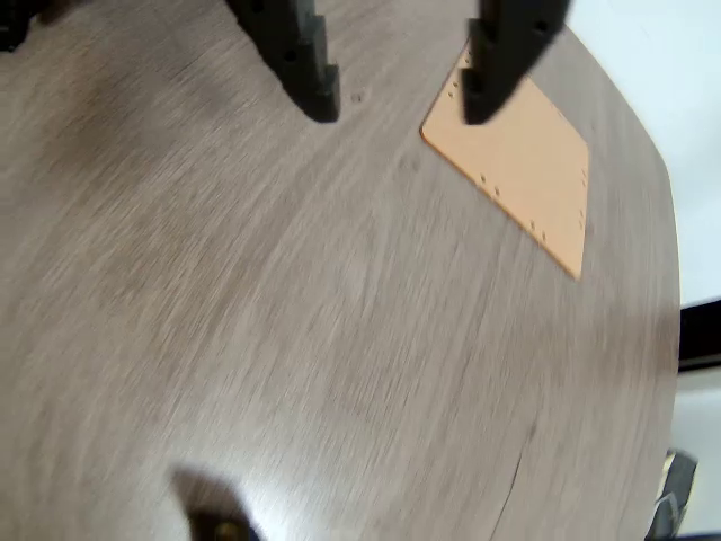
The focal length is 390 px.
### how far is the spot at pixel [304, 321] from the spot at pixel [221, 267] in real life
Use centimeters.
5.6 centimeters

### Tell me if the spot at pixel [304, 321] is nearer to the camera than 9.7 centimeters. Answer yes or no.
no

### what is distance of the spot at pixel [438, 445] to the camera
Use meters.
0.262 meters

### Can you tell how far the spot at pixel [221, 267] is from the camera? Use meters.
0.211 meters

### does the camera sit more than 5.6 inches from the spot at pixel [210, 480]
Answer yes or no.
yes

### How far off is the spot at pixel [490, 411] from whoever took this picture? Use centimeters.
29.4 centimeters

